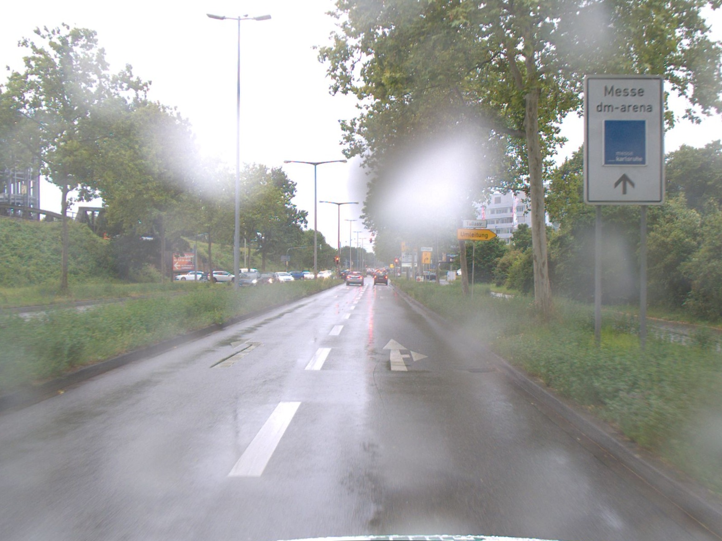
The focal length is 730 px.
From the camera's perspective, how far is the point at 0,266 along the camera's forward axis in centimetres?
5259

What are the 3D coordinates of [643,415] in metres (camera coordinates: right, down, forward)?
(2.32, 1.13, 5.90)

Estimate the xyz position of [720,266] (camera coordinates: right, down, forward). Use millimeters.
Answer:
(10814, -120, 21483)

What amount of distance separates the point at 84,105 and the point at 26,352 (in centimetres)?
2320

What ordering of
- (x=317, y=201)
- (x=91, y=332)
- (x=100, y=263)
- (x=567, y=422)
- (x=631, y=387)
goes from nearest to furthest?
1. (x=631, y=387)
2. (x=567, y=422)
3. (x=91, y=332)
4. (x=317, y=201)
5. (x=100, y=263)

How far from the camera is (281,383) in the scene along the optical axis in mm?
9701

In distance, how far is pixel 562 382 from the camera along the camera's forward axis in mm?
8398

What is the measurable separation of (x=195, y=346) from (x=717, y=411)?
35.5 ft

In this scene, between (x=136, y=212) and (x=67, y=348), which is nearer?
(x=67, y=348)

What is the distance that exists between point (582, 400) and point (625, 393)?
37.9 inches

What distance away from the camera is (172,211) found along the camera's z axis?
44571 millimetres

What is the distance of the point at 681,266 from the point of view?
73.7 ft

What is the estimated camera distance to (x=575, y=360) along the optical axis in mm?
7899

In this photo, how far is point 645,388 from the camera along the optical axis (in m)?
6.46

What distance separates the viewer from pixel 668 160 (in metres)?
9.87

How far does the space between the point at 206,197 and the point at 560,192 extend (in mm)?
38420

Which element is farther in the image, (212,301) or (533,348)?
(212,301)

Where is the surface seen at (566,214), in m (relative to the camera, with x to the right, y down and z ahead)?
(2.88, -0.75, 10.12)

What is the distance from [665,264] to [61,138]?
24231mm

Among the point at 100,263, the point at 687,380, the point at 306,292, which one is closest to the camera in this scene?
the point at 687,380

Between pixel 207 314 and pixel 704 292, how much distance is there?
14.5m

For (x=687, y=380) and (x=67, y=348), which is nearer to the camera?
(x=687, y=380)

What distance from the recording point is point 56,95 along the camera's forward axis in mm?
32631
